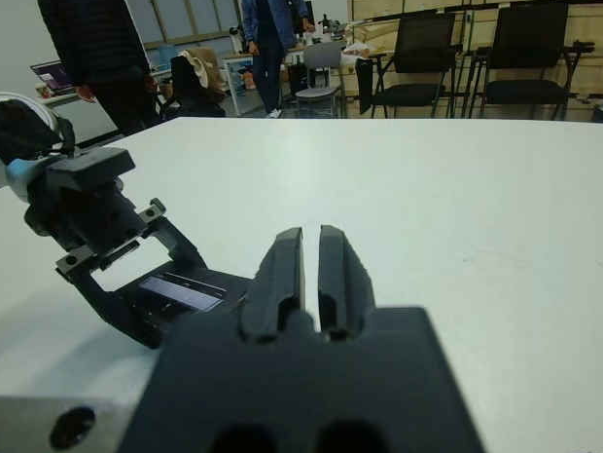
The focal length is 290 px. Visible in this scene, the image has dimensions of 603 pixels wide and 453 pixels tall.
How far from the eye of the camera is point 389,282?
21.9cm

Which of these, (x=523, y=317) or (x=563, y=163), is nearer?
(x=523, y=317)

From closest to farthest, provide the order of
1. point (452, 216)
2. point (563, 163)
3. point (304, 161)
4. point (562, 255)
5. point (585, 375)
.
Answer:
point (585, 375)
point (562, 255)
point (452, 216)
point (563, 163)
point (304, 161)

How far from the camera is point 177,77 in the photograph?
7.050 feet

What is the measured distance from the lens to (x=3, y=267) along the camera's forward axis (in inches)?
12.98

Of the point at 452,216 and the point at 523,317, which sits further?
the point at 452,216

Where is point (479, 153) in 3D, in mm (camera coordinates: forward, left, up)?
(366, -227, 92)

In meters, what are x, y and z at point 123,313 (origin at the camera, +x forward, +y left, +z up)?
(0.196, 0.122, -0.059)

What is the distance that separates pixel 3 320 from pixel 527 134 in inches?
24.72

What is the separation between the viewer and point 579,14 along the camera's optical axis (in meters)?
1.809

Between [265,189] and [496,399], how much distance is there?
316mm

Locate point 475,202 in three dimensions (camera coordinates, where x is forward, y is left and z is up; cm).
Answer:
(28.5, -17.3, 2.4)

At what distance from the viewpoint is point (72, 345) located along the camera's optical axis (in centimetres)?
22.0

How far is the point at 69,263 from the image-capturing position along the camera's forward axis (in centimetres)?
18.1

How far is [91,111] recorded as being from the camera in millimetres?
3239

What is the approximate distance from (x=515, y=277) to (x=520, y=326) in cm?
4.5

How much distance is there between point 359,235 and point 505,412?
168mm

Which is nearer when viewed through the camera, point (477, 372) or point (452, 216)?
point (477, 372)

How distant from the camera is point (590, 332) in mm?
160

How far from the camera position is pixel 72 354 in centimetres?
21.2

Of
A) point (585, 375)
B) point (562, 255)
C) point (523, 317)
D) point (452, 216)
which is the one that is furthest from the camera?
point (452, 216)

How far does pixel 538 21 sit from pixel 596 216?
2412 millimetres

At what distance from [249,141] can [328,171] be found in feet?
0.727
